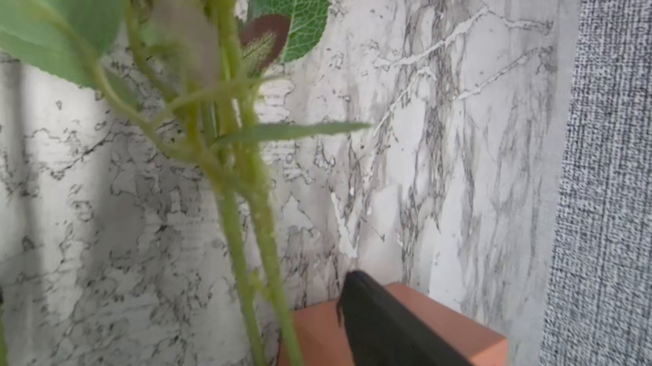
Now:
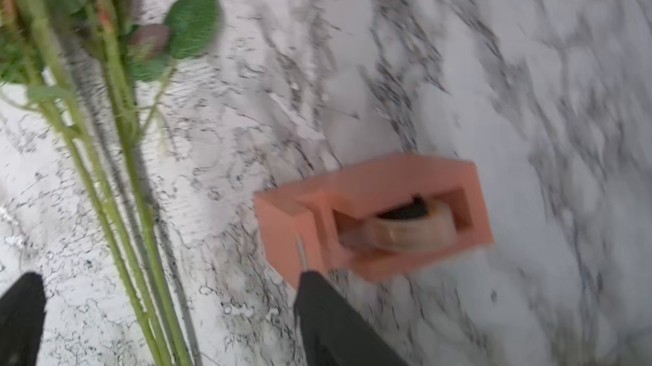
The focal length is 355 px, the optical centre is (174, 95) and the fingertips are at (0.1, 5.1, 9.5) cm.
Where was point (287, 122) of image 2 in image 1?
[335, 230]
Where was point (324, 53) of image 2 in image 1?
[381, 162]
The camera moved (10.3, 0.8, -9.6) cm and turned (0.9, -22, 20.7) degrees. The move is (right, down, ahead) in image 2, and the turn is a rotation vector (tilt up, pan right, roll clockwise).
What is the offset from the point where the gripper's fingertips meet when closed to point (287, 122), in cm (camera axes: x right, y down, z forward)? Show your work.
In image 1: (335, 230)
Lens distortion: small
With the camera's turn undone = (335, 230) rotated by (-0.9, 22, -20.7) degrees = (606, 166)
Shift in x = 606 - 287 = 319 px
Pixels from centre = 606 - 174 = 432 px
Depth = (focal length * move right - pixels from centre * move ahead) / shift = (355 * 10.3 - 432 * (-9.6)) / 319 = (3656.5 - (-4147.2)) / 319 = 7803.7 / 319 = 24.5 cm
Right of the camera = (x - centre x) * depth / focal length = (287 - 174) * 24.5 / 355 = 7.8 cm
Down from the camera = (y - centre y) * depth / focal length = (122 - 95) * 24.5 / 355 = 1.9 cm
From the fingertips = (right, down, depth) - fingertips = (7.8, 1.9, 24.5) - (0.1, 5.1, 9.5) = (7.7, -3.2, 15.0) cm
Would the fingertips close on that exact spot? no
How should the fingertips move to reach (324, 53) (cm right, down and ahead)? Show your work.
In image 1: (381, 162)
Lens distortion: small
With the camera's turn undone = (381, 162) rotated by (-0.9, 22, -20.7) degrees = (649, 55)
Shift in x = 649 - 324 = 325 px
Pixels from centre = 649 - 174 = 475 px
Depth = (focal length * move right - pixels from centre * move ahead) / shift = (355 * 10.3 - 475 * (-9.6)) / 325 = (3656.5 - (-4560)) / 325 = 8216.5 / 325 = 25.3 cm
Right of the camera ~ 10.7 cm
Down from the camera ~ -2.8 cm
From the fingertips = (right, down, depth) - fingertips = (10.7, -2.8, 25.3) - (0.1, 5.1, 9.5) = (10.6, -7.9, 15.8) cm
Would the fingertips close on that exact spot? no
